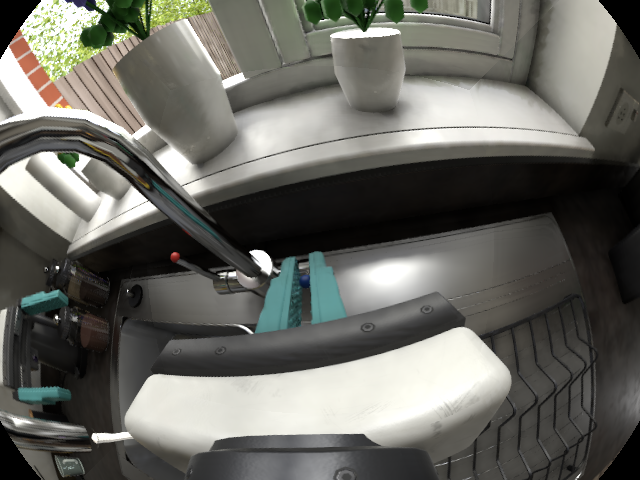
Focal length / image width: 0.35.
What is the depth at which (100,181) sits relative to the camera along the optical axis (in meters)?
0.233

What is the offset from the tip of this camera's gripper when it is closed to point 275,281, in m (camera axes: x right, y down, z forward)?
(-0.016, 0.003, -0.045)

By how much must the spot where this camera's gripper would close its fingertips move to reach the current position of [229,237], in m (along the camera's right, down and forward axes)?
(-0.063, -0.025, -0.010)

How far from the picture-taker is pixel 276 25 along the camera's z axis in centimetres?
18.5

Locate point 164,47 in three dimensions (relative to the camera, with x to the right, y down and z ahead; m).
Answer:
(-0.145, -0.179, 0.112)

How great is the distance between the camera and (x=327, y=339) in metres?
0.063

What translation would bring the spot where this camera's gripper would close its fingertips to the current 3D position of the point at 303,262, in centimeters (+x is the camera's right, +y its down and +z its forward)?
(-0.6, 0.1, 5.4)

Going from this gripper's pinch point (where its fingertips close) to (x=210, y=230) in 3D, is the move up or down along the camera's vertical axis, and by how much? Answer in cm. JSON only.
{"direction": "up", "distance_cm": 3.0}

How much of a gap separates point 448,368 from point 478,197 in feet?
1.032

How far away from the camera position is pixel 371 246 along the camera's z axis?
0.292m

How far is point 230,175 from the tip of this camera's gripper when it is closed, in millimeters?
126

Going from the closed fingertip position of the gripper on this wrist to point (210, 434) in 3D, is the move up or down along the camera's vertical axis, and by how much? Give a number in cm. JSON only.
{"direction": "down", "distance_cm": 2.2}

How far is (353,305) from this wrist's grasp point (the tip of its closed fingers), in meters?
0.110

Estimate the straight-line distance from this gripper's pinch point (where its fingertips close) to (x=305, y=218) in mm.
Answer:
120

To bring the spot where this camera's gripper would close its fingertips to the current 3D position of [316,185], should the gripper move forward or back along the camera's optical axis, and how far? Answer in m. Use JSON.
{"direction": "forward", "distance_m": 0.059}

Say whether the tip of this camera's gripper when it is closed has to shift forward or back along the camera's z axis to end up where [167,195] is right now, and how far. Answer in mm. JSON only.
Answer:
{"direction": "back", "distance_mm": 74}

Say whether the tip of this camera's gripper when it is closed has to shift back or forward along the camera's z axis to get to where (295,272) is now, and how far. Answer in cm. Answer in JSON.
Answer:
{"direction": "back", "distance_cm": 3.0}

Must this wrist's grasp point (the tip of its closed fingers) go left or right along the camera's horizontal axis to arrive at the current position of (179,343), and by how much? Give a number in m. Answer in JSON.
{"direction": "left", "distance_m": 0.044}

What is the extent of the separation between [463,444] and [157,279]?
19.18 inches

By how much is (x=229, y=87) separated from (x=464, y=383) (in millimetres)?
384
